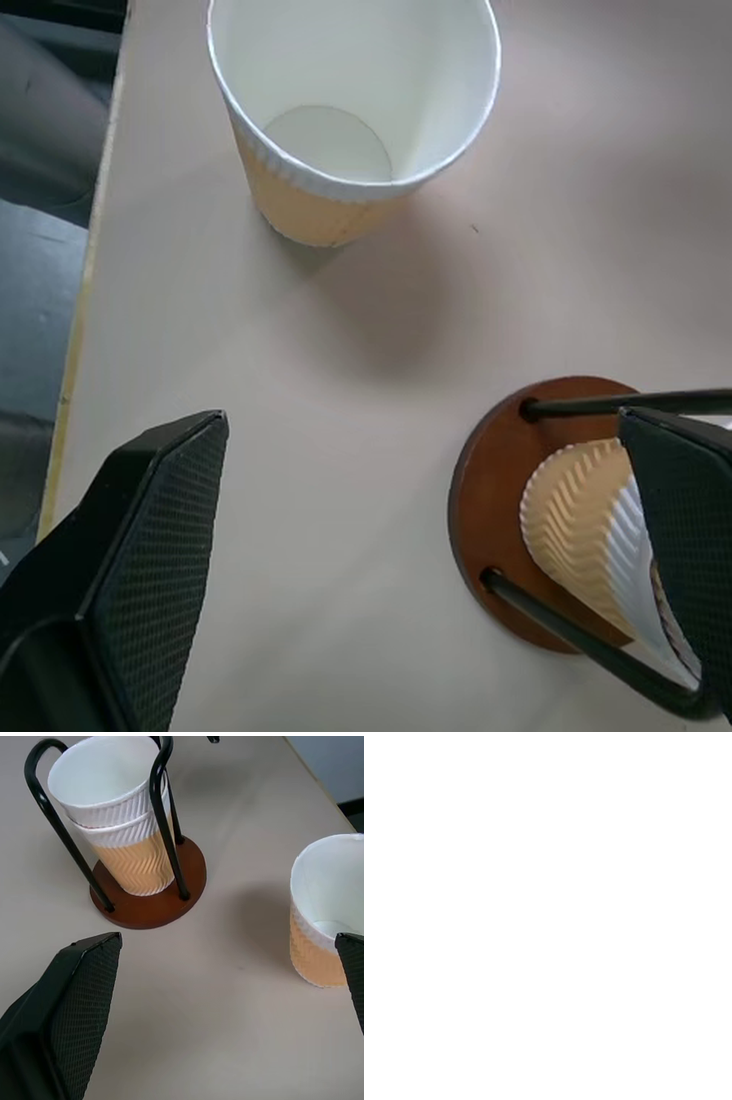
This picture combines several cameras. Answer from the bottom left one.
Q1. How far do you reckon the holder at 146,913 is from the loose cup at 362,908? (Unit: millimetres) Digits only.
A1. 160

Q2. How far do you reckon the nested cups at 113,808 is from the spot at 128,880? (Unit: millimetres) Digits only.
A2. 77

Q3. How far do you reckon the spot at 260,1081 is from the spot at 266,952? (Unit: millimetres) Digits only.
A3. 89

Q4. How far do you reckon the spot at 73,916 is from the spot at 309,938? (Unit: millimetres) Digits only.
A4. 201

